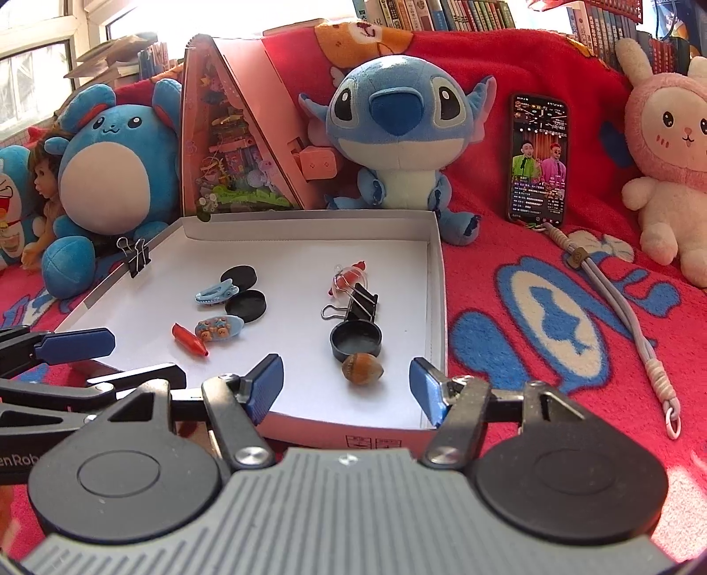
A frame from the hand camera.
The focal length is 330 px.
- Relative to the photo, should the black binder clip near (136, 254) be pushed down or up so it arrives at the brown acorn-like nut near (359, 368)?
[A] up [B] down
- B
- To get to the black binder clip near (136, 254), must the phone near (541, 126) move right or left in the picture?
[A] right [B] left
- B
- Relative to the camera, is the phone near (541, 126) closer or farther than the brown acorn-like nut near (359, 368)?
[A] closer [B] farther
- B
- Relative position in the image: is the black binder clip near (136, 254) right or left of the brown acorn-like nut near (359, 368)?
[A] right [B] left
- B
